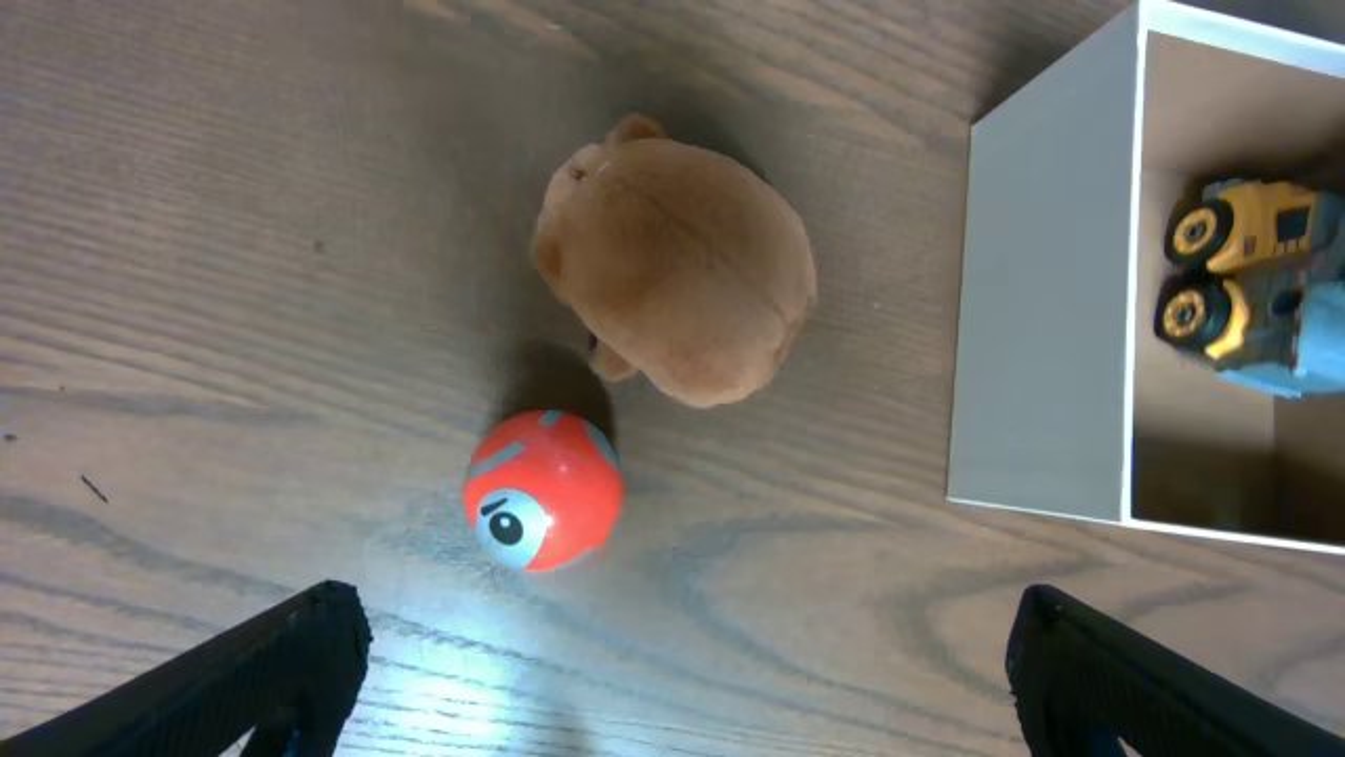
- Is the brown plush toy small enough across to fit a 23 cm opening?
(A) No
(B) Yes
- (B)
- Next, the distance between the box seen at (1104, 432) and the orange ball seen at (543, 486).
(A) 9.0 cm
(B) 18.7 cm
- (B)
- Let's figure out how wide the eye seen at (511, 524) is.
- 2.3 cm
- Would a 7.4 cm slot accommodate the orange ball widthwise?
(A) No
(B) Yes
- (B)
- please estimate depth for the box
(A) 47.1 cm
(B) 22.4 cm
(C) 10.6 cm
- (B)
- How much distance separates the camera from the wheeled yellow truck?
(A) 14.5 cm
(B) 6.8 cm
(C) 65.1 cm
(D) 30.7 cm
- (D)
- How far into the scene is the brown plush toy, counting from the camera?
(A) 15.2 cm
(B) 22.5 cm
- (B)
